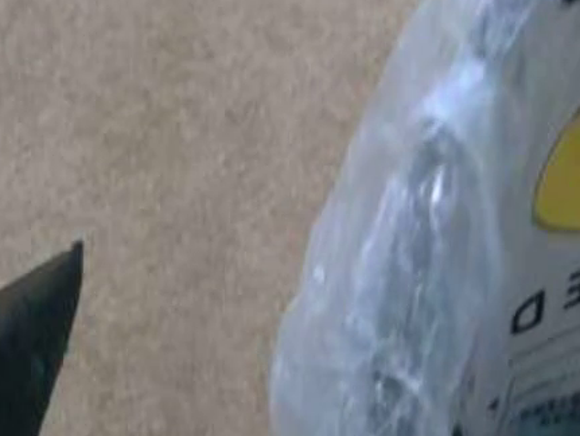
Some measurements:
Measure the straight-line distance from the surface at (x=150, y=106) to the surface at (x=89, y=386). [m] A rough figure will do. Best guess: 0.15 meters.
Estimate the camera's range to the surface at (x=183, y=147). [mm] Maybe 432 millimeters.
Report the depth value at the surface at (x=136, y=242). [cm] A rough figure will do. That's 41 centimeters.
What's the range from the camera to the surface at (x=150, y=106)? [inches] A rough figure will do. The camera is 17 inches from the surface at (x=150, y=106).
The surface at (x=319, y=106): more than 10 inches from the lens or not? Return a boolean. True
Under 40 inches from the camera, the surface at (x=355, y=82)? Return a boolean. True
